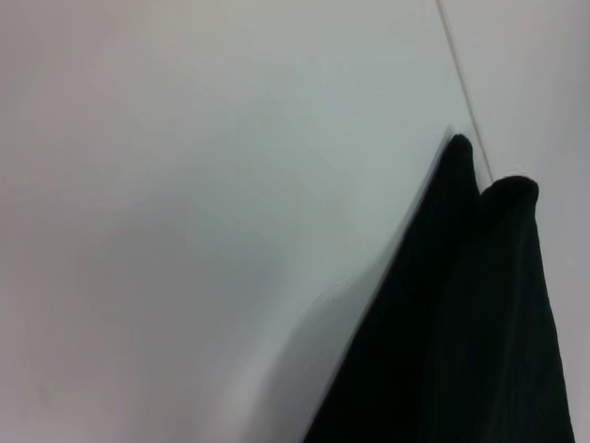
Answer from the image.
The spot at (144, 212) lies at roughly 139 mm from the camera.
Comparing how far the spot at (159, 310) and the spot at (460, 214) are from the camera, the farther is the spot at (460, 214).
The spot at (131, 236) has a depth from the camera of 136 mm.
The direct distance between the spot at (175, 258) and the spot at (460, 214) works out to 164 mm.
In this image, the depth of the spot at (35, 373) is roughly 116 mm.
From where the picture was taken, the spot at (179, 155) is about 148 mm away.
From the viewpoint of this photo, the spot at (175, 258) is 146 mm away.
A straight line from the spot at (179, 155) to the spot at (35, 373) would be 62 mm long.
